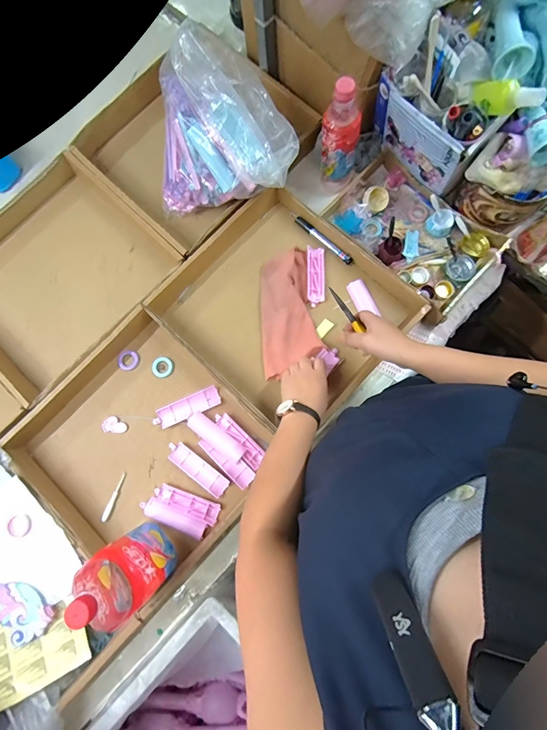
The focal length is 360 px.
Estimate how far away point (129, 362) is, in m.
0.664
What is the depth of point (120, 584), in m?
0.457
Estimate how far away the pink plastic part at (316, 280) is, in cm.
67.2
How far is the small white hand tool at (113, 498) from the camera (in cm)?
62.5
